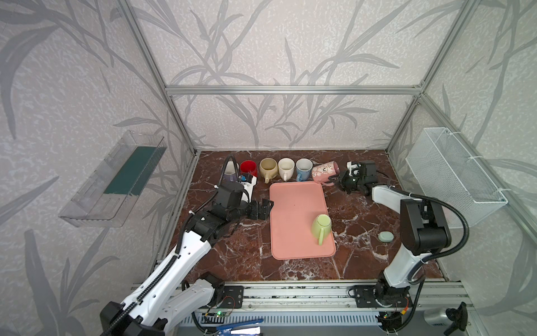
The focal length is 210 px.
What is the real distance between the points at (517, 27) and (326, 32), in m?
0.567
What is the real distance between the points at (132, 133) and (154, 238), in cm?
46.7
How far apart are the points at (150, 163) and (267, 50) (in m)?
0.628
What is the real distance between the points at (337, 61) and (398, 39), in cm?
24.1
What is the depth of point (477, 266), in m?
0.721
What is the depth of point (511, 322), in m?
0.617
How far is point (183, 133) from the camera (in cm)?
113.6
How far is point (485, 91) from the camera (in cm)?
69.3
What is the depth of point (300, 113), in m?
1.100
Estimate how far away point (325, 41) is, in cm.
83.2
